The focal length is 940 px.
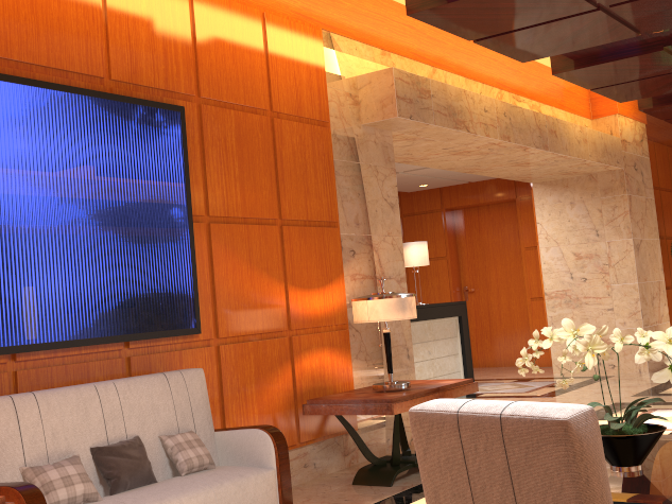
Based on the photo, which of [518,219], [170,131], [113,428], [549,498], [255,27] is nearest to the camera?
[549,498]

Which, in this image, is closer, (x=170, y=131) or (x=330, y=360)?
(x=170, y=131)

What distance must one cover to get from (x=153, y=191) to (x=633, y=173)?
9247 mm

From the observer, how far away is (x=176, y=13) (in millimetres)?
6067

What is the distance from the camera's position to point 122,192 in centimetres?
543

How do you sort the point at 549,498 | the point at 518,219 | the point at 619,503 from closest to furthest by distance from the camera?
the point at 549,498 < the point at 619,503 < the point at 518,219

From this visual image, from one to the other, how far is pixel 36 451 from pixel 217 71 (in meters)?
2.97

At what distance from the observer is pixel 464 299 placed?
16.1 meters

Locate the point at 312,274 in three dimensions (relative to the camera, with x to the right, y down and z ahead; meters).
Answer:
(-0.18, 0.17, 7.06)

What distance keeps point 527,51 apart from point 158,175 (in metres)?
3.92

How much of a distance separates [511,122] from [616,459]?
21.0 feet

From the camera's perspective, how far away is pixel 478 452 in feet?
7.84

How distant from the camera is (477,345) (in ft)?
52.3

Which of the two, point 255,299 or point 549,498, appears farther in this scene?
point 255,299

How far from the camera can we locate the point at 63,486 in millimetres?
4342

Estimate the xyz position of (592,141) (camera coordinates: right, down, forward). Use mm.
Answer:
(3210, -1387, 11944)

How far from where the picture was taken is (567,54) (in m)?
8.86

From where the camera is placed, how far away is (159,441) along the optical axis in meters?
5.11

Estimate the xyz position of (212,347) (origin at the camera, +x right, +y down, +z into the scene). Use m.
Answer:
(-0.79, 0.61, 6.03)

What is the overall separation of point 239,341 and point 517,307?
9.92 metres

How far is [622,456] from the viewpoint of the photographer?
149 inches

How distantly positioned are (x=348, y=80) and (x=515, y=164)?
163 inches

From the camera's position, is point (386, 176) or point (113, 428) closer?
point (113, 428)
